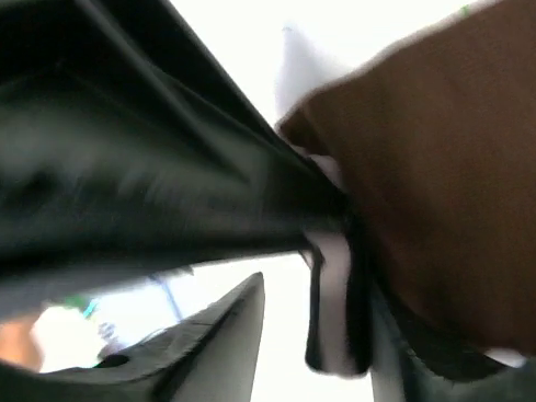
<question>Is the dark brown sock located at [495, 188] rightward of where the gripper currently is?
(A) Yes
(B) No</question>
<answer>A</answer>
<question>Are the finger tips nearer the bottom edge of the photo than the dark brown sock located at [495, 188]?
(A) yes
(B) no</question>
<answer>A</answer>
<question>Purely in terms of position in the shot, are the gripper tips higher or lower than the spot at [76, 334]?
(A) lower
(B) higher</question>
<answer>B</answer>
